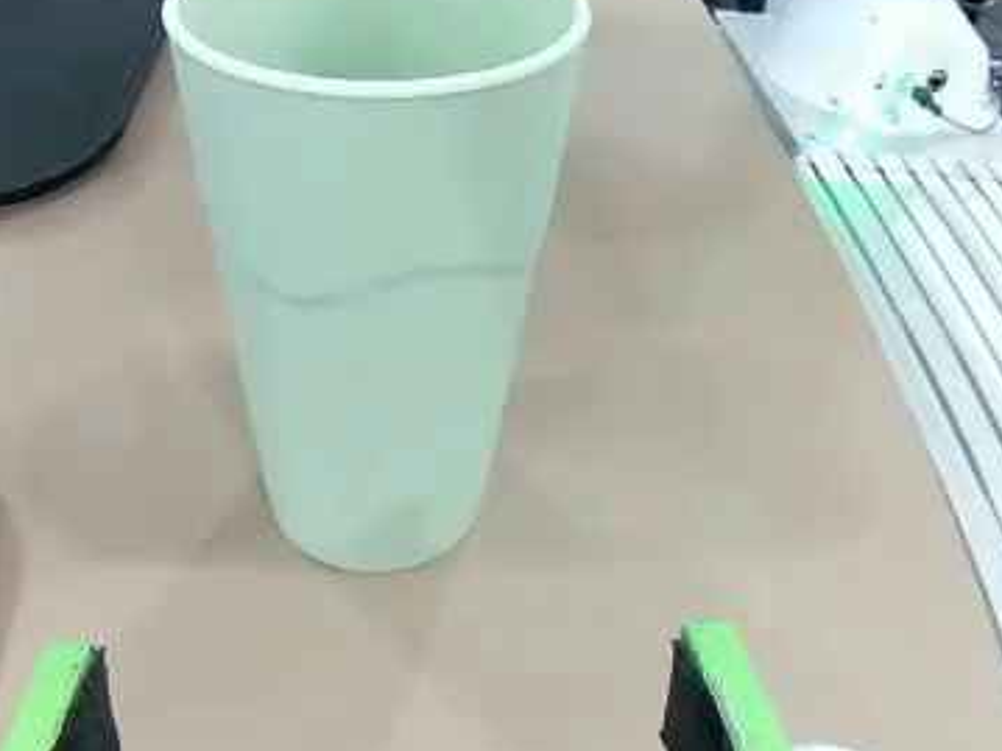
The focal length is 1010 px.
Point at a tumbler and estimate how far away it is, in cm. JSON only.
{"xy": [372, 235], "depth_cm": 19.6}
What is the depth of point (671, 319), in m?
0.369
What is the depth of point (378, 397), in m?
0.233
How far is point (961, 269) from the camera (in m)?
0.631
